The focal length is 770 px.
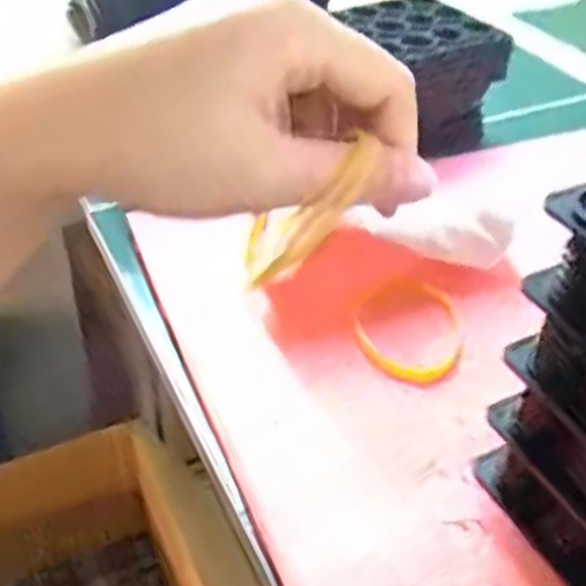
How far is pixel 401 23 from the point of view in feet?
1.84

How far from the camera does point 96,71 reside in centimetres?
21.0

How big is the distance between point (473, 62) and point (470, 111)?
4.1 cm

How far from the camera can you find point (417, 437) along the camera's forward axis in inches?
13.84

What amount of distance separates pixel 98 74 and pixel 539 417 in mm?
205

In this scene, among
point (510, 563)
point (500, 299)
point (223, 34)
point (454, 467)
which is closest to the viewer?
point (223, 34)

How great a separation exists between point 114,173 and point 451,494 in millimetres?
193

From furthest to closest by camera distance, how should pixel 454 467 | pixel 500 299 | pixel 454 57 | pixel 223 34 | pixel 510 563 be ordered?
1. pixel 454 57
2. pixel 500 299
3. pixel 454 467
4. pixel 510 563
5. pixel 223 34

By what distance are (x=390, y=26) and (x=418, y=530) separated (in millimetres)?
373

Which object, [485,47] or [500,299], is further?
[485,47]

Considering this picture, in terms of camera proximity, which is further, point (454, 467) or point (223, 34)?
point (454, 467)

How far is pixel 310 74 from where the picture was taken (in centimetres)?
22.5

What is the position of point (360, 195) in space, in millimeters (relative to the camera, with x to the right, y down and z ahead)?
(21, -30, 240)

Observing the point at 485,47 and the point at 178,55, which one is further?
the point at 485,47

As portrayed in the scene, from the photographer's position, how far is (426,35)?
1.784 ft

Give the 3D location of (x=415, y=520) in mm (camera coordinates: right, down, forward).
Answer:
(51, 94, 318)

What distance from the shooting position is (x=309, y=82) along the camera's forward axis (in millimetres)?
228

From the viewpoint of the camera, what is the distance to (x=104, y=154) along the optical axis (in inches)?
9.57

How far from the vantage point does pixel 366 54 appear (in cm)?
22.3

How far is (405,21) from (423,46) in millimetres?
42

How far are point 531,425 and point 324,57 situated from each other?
0.551 ft

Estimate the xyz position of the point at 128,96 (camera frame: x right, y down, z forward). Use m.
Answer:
(-0.047, -0.056, 0.221)

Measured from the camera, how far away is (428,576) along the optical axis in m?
0.30
